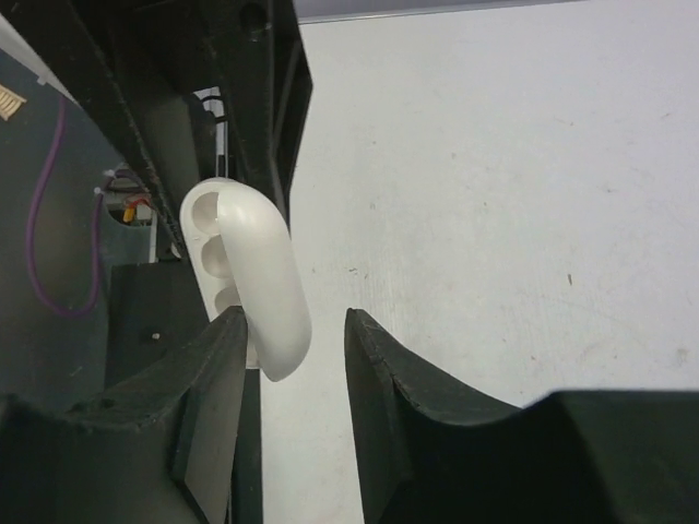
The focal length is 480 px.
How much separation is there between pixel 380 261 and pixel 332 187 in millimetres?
110

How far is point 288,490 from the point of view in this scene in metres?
0.465

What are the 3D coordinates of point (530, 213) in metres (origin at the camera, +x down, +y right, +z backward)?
(-0.056, 0.208, -0.570)

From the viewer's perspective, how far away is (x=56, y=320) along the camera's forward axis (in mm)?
510

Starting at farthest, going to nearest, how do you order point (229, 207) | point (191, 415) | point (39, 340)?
1. point (39, 340)
2. point (229, 207)
3. point (191, 415)

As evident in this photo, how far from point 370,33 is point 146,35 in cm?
56.7

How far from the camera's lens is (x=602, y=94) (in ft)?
2.058

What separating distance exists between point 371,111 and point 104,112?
1.668 feet

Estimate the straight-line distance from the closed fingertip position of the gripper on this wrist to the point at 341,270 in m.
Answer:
0.393

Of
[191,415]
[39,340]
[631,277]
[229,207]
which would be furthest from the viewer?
[631,277]

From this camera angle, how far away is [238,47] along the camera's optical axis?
0.129 meters

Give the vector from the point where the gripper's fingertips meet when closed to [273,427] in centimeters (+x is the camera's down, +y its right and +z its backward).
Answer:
(15.3, -6.2, -33.6)

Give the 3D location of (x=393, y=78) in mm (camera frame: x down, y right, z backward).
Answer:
(-242, 57, -630)

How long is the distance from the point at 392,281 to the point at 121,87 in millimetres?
428

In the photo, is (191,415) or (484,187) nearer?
(191,415)

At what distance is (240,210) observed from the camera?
136mm

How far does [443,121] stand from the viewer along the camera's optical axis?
60.9 centimetres

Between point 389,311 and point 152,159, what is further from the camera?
point 389,311

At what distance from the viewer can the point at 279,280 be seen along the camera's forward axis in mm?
146

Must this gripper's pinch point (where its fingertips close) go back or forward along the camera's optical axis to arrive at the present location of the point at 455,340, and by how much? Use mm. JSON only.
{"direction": "forward", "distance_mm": 371}

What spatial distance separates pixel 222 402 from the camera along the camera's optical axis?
10.1 cm

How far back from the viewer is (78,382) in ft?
1.603

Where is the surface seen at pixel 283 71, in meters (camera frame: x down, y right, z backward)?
(-0.066, -0.023, -0.161)

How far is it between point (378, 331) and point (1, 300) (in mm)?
573

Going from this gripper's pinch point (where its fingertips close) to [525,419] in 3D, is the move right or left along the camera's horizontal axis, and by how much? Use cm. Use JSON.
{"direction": "right", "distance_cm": 3.2}

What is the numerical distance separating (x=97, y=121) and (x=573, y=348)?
51.1 cm

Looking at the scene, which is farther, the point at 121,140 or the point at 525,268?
the point at 525,268
